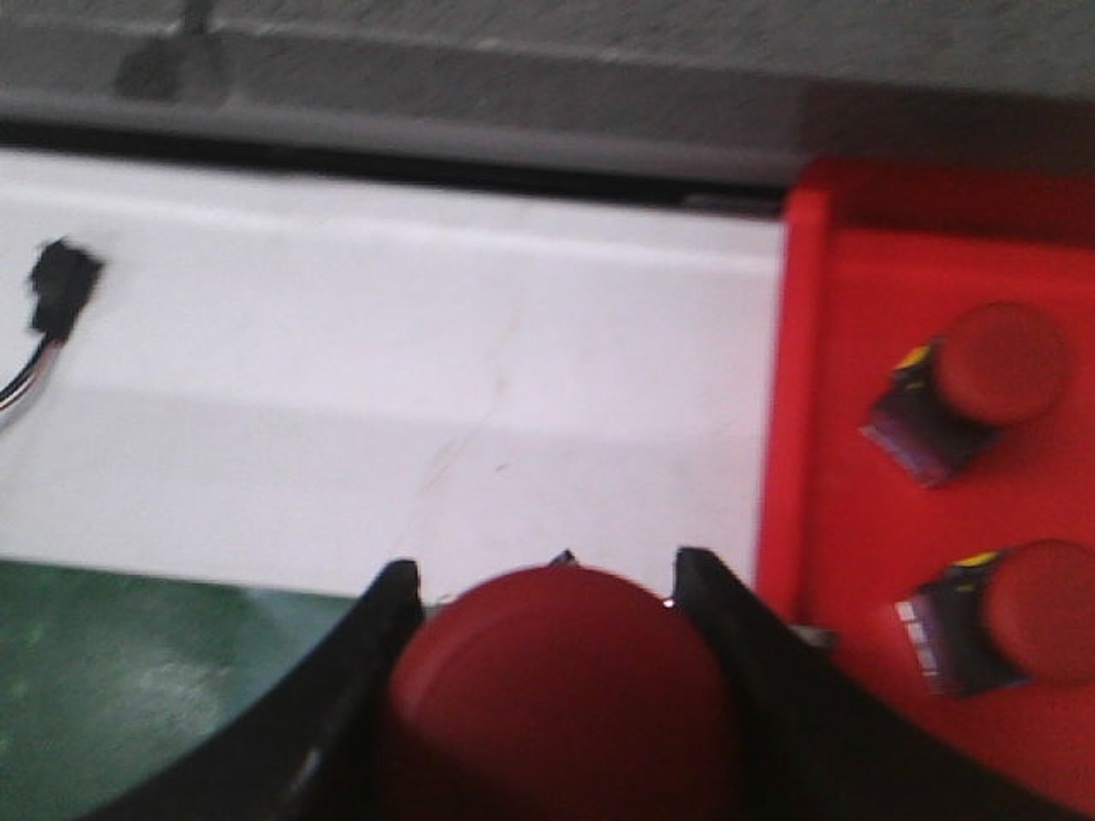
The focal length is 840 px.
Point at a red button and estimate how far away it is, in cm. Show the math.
Pixel: (1001, 368)
Edges: (987, 305), (1016, 421)
Apparent span = sqrt((1016 - 987)**2 + (421 - 305)**2) = 120 px
Real span ~ 3.5 cm
Distance = focal length * real span / apparent span = 840 * 3.5 / 120 = 24.5 cm
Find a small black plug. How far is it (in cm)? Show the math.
Pixel: (65, 272)
Edges: (36, 329), (78, 250)
Apparent span = sqrt((78 - 36)**2 + (329 - 250)**2) = 89 px
Real span ~ 3.6 cm
Distance = focal length * real span / apparent span = 840 * 3.6 / 89 = 34.0 cm
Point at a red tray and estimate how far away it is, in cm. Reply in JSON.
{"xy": [895, 248], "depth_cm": 34.3}
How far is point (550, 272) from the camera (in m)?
0.352
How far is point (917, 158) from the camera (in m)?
0.291
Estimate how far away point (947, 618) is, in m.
0.263
